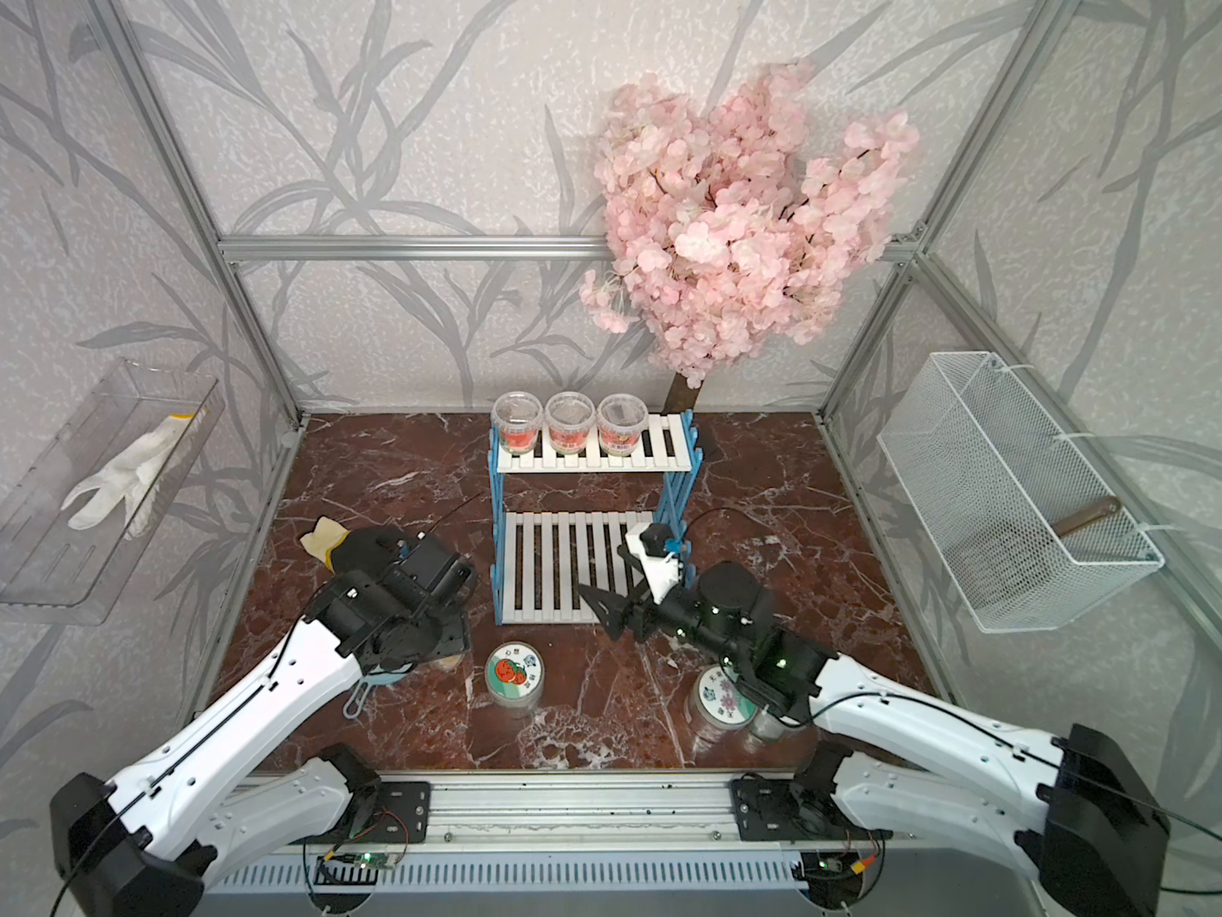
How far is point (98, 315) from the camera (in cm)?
73.3
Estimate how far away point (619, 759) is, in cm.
79.8
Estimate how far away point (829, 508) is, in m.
1.076
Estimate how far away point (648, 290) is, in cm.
77.0
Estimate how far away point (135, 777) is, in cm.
40.4
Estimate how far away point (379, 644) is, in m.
0.496
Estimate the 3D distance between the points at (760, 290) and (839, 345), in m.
0.542
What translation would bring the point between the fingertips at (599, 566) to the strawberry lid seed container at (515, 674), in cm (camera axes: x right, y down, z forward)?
-11.4, 15.9, 4.0
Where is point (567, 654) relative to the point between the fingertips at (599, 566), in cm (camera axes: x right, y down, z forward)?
-3.5, 16.8, 14.6
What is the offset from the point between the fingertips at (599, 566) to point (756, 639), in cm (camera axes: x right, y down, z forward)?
14.1, 4.2, -17.5
